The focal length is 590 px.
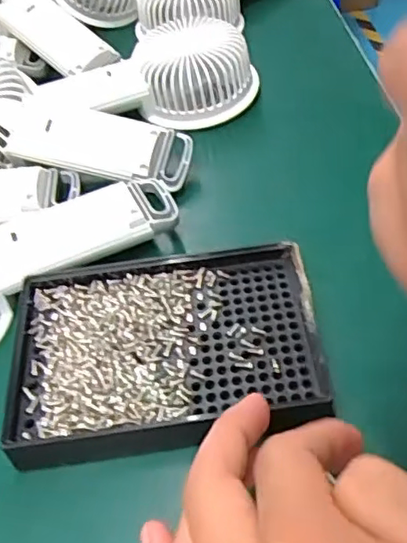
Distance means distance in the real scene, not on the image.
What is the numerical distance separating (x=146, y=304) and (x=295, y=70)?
0.776 feet

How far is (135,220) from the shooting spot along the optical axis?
0.313 m

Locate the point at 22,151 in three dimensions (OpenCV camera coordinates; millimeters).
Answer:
(-108, -72, 352)

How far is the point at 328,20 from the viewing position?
47.0 centimetres

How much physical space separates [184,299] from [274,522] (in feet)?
0.497

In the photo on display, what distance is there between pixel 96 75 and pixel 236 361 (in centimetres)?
23.0

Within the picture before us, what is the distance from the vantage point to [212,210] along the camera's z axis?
13.90 inches

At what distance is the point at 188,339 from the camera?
279 millimetres

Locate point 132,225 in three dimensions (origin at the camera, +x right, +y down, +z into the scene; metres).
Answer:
(-0.038, -0.025, 0.313)

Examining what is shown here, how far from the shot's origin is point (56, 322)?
0.289 m

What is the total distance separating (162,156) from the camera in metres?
0.355

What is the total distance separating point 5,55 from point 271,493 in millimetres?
382

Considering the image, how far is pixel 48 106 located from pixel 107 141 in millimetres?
46

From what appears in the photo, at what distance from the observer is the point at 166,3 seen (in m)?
0.441

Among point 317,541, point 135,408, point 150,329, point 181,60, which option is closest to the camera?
point 317,541

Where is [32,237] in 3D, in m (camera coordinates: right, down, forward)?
(-0.089, -0.018, 0.309)

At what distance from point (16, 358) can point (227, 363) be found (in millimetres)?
100

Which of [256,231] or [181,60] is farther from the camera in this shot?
[181,60]

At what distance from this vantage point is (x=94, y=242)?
309 millimetres

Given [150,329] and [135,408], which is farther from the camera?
[150,329]

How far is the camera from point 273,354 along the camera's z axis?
271 mm

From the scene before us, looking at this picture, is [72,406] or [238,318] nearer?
[72,406]

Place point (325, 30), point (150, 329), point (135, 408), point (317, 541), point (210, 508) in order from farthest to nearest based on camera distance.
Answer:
point (325, 30) → point (150, 329) → point (135, 408) → point (210, 508) → point (317, 541)
